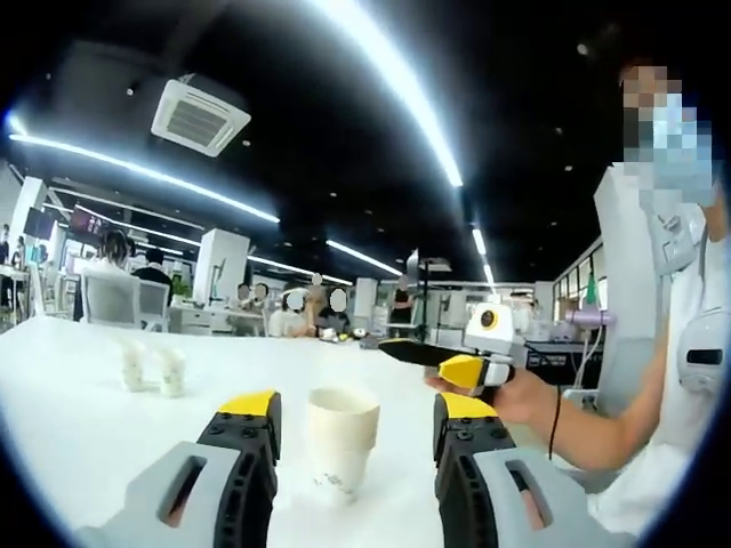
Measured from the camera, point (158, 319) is 158.3 centimeters away.
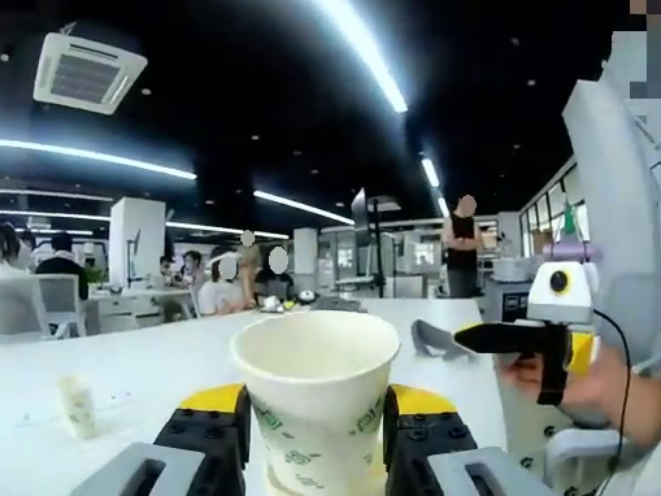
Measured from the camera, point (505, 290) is 231.8 centimeters away.
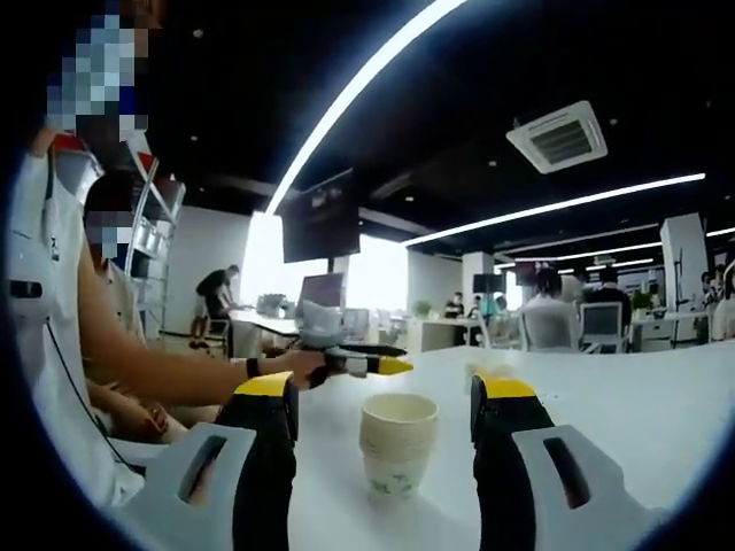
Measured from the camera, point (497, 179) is 345.4 centimeters away.
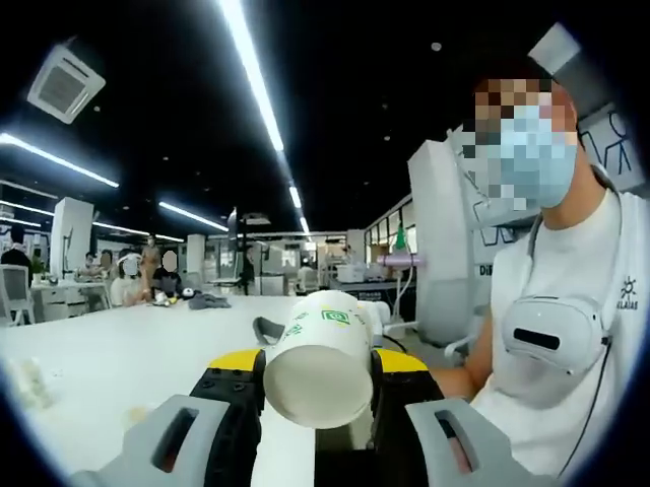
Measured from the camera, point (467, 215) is 121.0 centimeters away.
